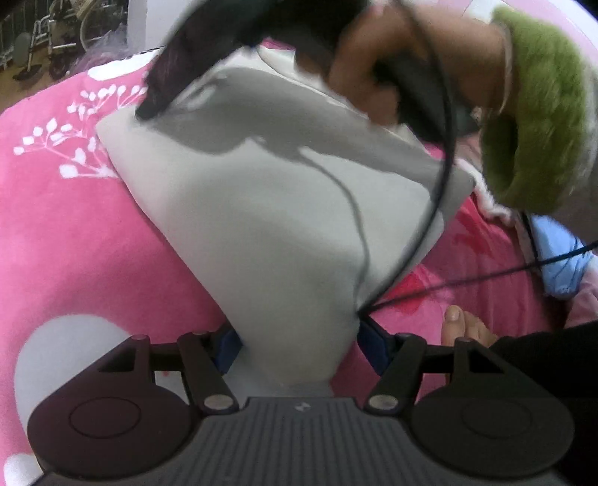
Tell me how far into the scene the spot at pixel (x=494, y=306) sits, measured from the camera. ~9.0 inches
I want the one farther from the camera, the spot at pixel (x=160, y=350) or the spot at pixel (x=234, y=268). the spot at pixel (x=234, y=268)
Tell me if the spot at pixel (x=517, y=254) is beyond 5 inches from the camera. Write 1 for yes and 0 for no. 1
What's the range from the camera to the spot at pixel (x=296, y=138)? ~6.9 inches
